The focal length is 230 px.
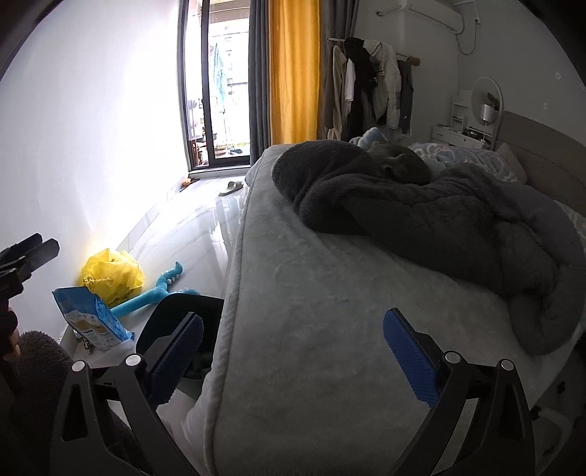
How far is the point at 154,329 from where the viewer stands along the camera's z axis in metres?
0.464

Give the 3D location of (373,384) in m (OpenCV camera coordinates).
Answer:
(0.087, 0.148, 0.199)

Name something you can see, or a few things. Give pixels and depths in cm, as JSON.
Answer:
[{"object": "rumpled dark blanket", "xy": [440, 220], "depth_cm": 37.7}, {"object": "bed", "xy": [330, 293], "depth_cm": 31.8}]

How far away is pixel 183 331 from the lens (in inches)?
3.41

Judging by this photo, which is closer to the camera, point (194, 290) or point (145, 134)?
point (194, 290)

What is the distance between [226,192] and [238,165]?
62.6cm

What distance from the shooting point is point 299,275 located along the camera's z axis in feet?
1.148

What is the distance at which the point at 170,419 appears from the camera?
455mm

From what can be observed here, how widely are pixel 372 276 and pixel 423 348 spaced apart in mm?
296

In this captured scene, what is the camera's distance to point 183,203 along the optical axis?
1.666 m

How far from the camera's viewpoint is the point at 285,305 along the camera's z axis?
0.298 meters

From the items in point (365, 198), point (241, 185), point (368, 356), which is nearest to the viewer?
point (368, 356)

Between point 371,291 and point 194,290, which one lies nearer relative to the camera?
point 371,291

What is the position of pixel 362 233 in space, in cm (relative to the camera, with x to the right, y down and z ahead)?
(15.1, -2.9, 47.2)

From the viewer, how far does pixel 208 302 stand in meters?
0.516

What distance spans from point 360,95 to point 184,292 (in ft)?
6.023

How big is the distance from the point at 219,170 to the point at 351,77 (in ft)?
5.089

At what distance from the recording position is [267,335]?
0.259m
